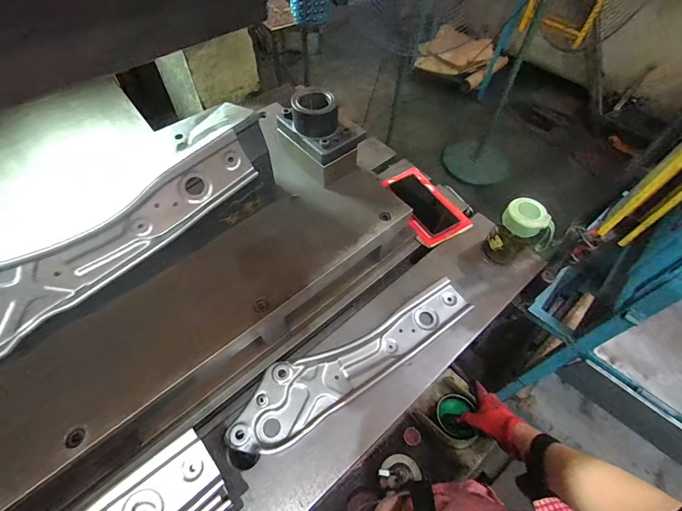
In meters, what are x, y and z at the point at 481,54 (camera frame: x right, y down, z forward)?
(0.994, -1.423, 2.432)

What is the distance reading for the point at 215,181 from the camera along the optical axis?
1.528 feet

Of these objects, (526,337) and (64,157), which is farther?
(526,337)

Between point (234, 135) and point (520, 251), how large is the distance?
1.867 feet

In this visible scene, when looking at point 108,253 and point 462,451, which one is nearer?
point 108,253

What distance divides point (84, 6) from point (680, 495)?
202.7 centimetres

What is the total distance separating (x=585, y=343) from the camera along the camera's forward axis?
2.801 ft

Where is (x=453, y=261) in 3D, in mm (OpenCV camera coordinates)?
(224, 12, 684)

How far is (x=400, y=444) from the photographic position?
0.628 meters

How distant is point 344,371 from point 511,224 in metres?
0.382

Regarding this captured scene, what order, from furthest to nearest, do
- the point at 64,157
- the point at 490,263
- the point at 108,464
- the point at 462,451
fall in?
1. the point at 64,157
2. the point at 490,263
3. the point at 462,451
4. the point at 108,464

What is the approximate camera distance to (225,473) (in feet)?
1.595

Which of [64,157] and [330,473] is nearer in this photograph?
[330,473]

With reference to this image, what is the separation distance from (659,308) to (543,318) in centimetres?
26.8

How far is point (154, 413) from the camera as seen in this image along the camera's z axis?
48.2 centimetres

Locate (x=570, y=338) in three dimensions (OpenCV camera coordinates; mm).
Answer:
(590, 213, 883)

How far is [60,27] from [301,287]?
361 millimetres

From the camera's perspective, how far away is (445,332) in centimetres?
59.6

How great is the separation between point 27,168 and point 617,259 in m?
1.768

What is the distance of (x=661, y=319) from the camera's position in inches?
35.67

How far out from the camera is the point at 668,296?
65.5cm

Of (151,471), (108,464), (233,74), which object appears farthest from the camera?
(233,74)

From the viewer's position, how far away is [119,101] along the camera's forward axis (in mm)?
1024
